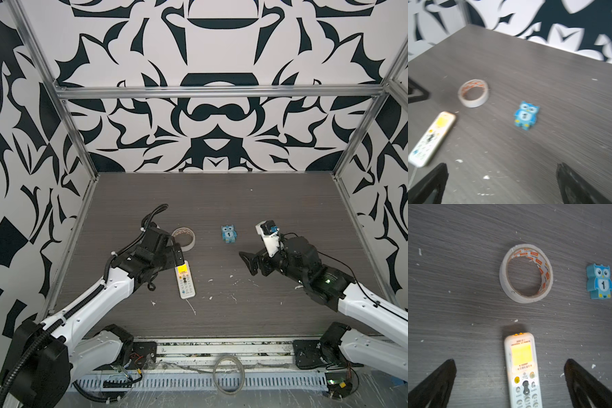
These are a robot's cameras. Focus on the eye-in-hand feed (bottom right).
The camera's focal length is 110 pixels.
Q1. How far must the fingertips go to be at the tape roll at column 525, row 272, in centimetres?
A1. 15.9

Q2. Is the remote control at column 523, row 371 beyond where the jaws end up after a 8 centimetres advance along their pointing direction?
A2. no

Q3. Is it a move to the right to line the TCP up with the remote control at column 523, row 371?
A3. yes

